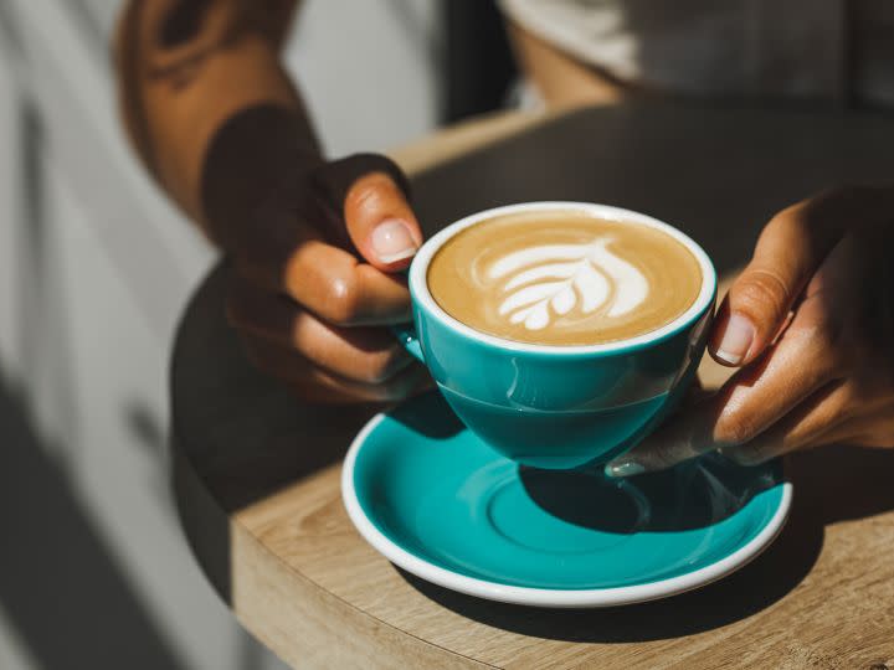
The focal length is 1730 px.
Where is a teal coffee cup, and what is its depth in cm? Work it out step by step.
Location: (555, 376)
Endpoints: (404, 344), (694, 371)
Span in pixels = sqrt((694 - 404)**2 + (371 - 344)**2) = 291 px
Actual span ~ 9.6 cm
Depth = focal length * actual span / span in pixels = 1730 * 9.6 / 291 = 57.1 cm
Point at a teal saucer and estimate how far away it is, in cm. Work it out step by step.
Location: (550, 515)
Endpoints: (342, 493), (770, 541)
Span in pixels = sqrt((770 - 342)**2 + (541 - 493)**2) = 431 px
Actual span ~ 15.1 cm
Depth = focal length * actual span / span in pixels = 1730 * 15.1 / 431 = 60.6 cm
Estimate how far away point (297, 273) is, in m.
0.65
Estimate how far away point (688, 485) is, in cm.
62.5
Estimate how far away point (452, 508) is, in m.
0.62
